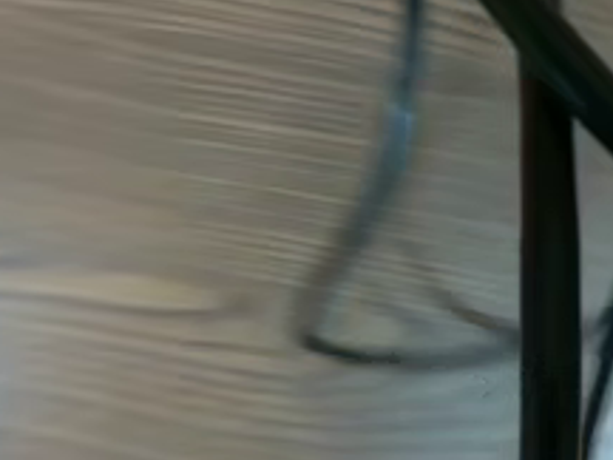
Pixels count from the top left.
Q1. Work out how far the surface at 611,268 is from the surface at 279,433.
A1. 14.8 cm

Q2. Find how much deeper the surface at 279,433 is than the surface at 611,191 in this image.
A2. 8.1 cm

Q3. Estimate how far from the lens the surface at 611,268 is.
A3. 29.3 cm

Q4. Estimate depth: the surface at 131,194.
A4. 35.8 cm

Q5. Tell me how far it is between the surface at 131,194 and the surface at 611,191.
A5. 17.2 cm

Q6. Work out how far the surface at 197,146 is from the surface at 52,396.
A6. 13.2 cm

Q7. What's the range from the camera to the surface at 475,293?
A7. 31.6 cm

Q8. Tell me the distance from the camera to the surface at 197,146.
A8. 34.2 cm

